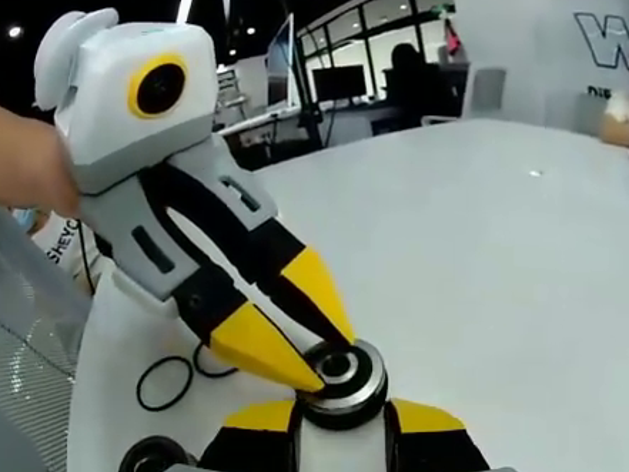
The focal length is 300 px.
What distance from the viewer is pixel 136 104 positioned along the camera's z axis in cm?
9.5

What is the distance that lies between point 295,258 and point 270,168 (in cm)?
54.3

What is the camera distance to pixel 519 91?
171.4 cm

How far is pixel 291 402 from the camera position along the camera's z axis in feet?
0.323

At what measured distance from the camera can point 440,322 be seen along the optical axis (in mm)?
157

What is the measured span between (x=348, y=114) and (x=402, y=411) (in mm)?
2150

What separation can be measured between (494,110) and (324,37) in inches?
129.74

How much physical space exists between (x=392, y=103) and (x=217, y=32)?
3.089 m

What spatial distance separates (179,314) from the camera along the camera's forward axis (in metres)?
0.108

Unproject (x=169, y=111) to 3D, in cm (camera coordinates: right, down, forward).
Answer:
(-6.3, -5.3, 11.1)

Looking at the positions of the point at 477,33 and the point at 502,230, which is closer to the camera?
the point at 502,230

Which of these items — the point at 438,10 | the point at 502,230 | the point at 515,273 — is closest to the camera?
the point at 515,273

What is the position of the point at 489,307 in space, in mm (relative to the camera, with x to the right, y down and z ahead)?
(106, 43, 157)

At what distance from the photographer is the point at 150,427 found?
0.124 m

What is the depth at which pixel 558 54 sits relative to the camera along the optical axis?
1.348m

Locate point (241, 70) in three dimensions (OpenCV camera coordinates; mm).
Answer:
(-1214, -2653, 4243)

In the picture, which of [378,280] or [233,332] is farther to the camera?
[378,280]

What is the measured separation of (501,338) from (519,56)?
246.3 centimetres

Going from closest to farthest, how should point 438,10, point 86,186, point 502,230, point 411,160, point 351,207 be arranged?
1. point 86,186
2. point 502,230
3. point 351,207
4. point 411,160
5. point 438,10

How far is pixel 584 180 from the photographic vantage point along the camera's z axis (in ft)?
0.997

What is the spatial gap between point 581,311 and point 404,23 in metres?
3.848

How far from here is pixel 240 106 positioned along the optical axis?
12.859 feet

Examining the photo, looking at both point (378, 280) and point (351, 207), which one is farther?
point (351, 207)
